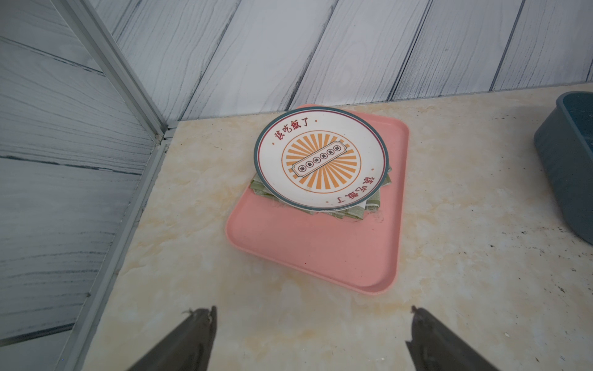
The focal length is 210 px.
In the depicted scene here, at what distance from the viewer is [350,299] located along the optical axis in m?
0.23

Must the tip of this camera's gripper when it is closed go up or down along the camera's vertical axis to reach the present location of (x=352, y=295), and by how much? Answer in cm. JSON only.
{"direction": "down", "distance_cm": 5.3}

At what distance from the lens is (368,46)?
0.38 m

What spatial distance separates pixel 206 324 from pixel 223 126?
384 mm

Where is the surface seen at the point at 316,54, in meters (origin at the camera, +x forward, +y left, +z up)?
(0.380, -0.024, 0.240)

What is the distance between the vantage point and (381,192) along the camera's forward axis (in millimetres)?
305

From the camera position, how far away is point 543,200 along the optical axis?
0.29m

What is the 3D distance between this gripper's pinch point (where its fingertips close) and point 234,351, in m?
0.16

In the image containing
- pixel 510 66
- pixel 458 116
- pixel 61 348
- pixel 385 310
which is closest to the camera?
pixel 385 310

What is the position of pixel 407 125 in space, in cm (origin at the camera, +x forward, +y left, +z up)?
(39.1, -19.6, 12.3)

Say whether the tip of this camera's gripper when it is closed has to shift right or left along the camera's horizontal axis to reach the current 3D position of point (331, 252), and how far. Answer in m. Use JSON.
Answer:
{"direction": "right", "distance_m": 0.035}

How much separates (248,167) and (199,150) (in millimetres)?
107

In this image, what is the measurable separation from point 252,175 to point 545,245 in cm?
39.7

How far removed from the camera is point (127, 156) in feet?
1.22

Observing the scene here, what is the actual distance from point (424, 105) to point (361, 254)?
0.34 metres

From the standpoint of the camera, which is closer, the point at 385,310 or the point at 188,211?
the point at 385,310

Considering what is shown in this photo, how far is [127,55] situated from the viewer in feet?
1.16

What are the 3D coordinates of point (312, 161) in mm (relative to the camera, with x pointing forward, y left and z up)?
(321, -14, 49)

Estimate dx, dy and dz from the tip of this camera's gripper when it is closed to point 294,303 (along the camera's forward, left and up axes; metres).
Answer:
(0.133, 0.010, -0.060)

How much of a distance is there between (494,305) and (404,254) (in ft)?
0.32

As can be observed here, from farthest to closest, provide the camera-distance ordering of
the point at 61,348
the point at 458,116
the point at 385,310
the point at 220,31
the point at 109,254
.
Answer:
the point at 458,116
the point at 220,31
the point at 109,254
the point at 61,348
the point at 385,310

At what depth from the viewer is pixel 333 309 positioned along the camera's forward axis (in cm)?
22.4

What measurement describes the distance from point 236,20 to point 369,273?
404 millimetres

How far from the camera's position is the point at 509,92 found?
44.3 cm

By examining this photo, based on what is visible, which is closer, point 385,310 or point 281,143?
point 385,310

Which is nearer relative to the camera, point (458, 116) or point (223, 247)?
point (223, 247)

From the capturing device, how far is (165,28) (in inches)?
13.06
